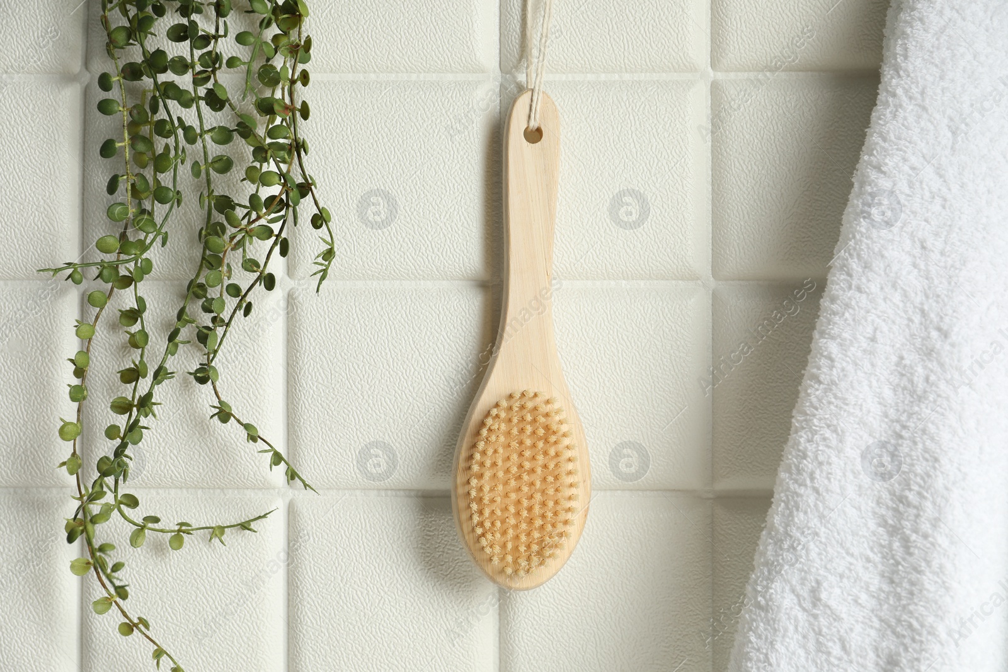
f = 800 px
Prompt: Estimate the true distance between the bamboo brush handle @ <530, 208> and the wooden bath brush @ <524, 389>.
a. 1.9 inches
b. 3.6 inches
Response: b

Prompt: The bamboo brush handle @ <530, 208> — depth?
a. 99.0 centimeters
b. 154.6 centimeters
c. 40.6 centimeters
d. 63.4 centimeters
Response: c

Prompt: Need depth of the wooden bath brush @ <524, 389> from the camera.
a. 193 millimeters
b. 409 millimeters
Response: b

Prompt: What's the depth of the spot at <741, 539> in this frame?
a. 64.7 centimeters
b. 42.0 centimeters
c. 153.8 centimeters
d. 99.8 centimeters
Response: b

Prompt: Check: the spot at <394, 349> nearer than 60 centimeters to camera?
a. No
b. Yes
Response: b

